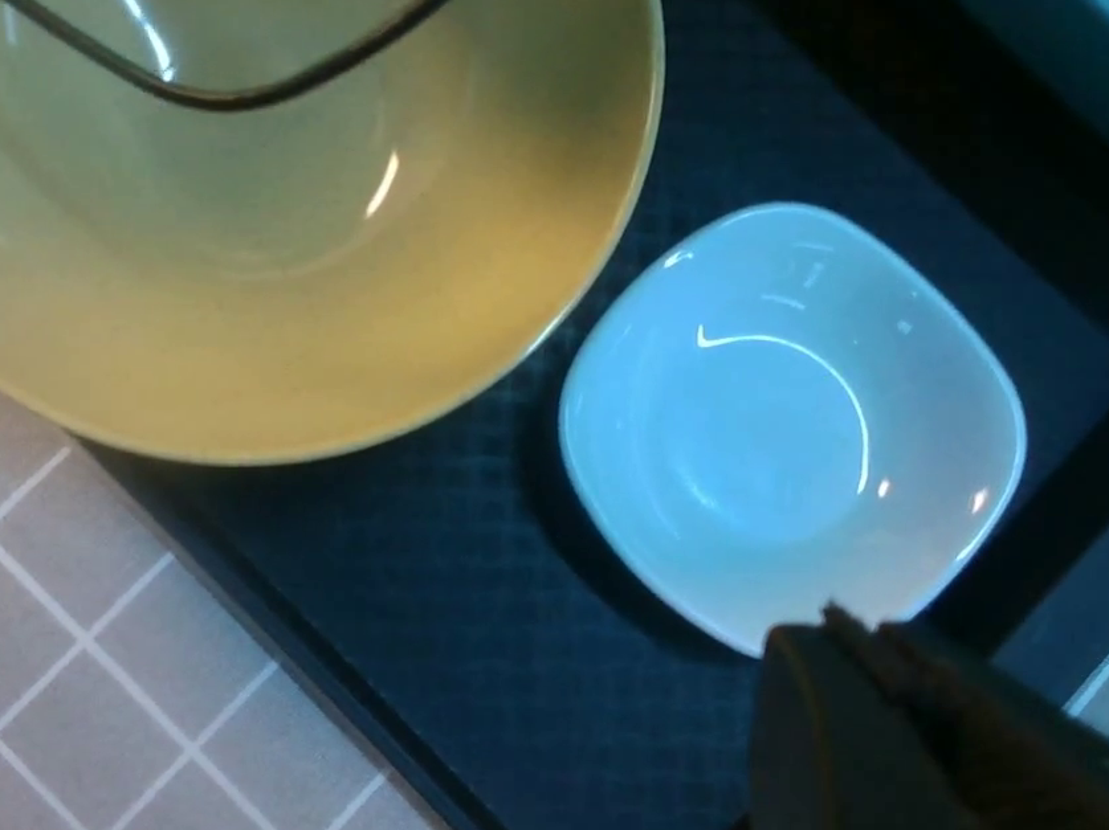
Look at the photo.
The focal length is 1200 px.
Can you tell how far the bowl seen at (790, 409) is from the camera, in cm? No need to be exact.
39 centimeters.
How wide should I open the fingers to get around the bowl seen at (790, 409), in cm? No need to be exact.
13 centimeters.
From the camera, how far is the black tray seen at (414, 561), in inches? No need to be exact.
15 inches.
